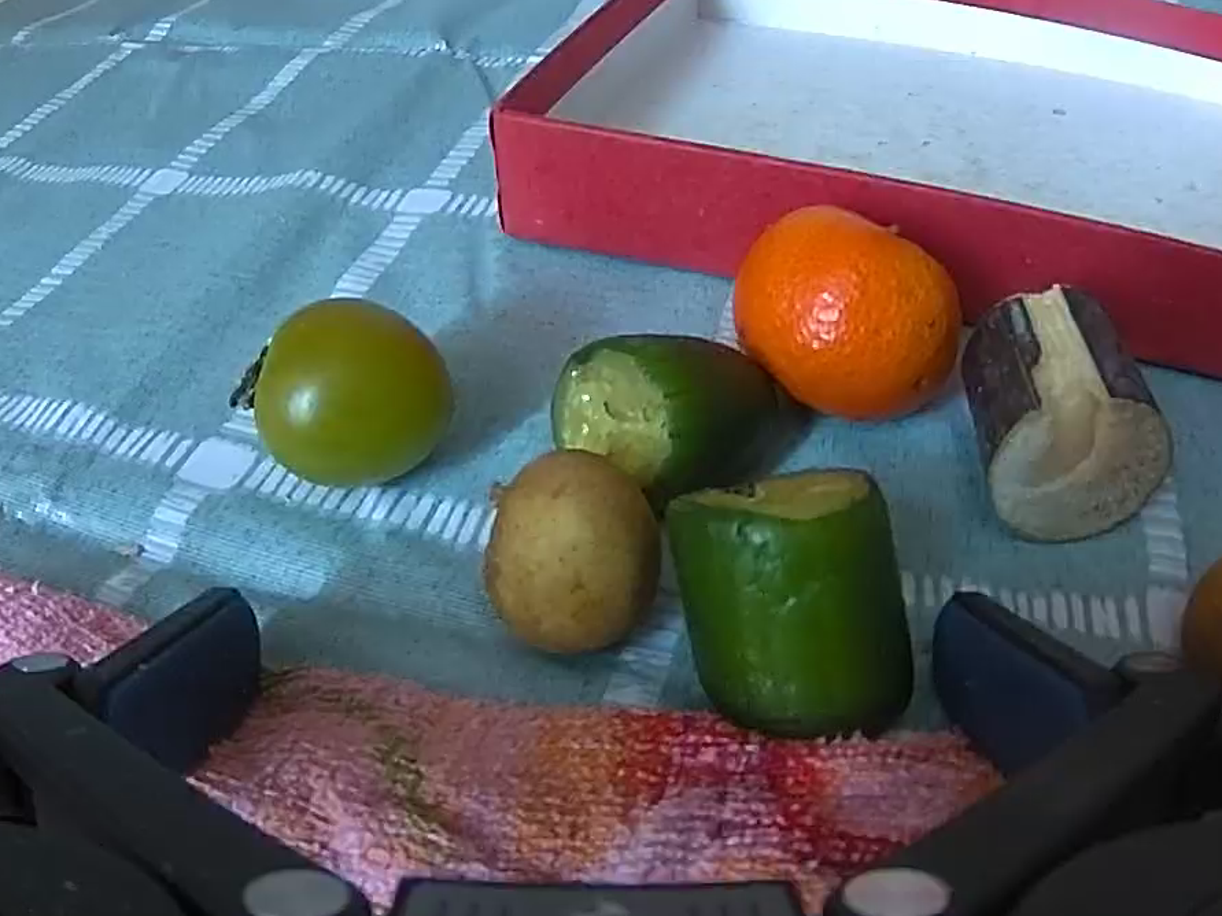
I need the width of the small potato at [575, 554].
about 2.5 centimetres
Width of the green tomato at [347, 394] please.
about 3.4 centimetres
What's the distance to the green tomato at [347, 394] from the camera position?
about 16.9 centimetres
